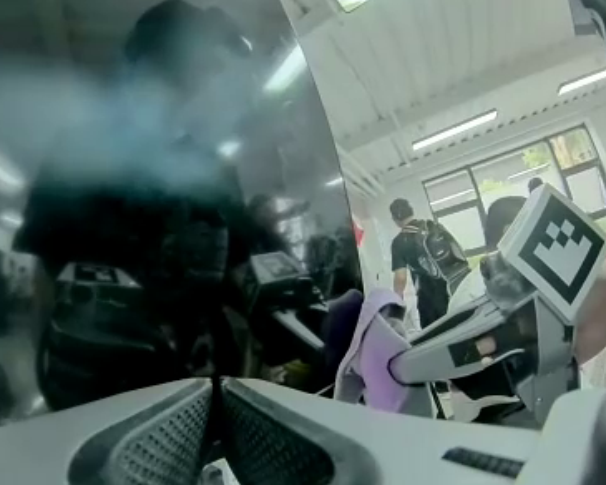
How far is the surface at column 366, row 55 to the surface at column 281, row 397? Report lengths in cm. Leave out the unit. 289.0
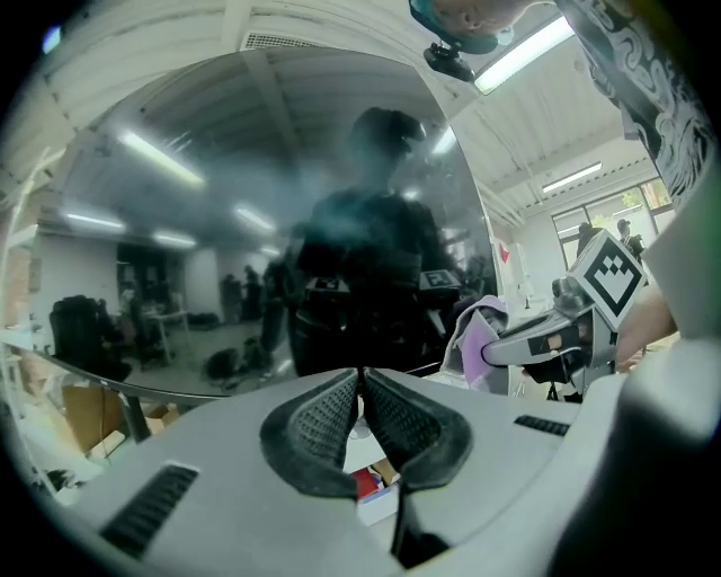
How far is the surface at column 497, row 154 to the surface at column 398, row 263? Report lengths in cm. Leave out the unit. 318.1
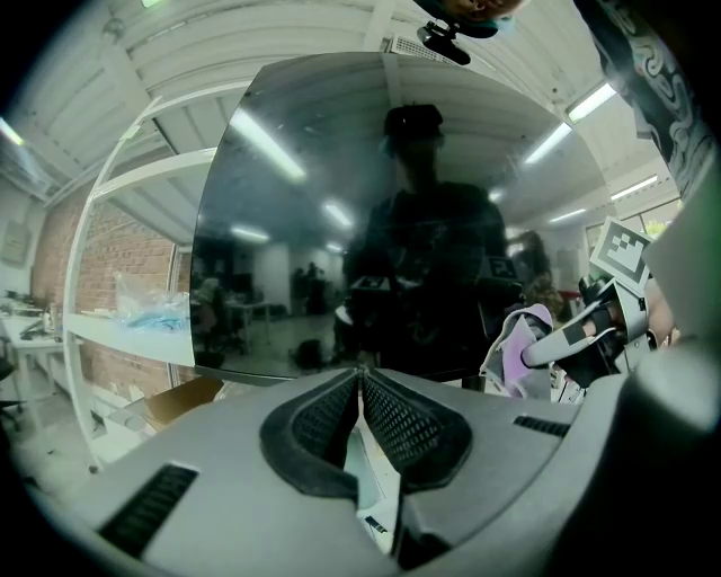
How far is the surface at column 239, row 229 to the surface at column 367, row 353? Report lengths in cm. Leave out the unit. 23.1
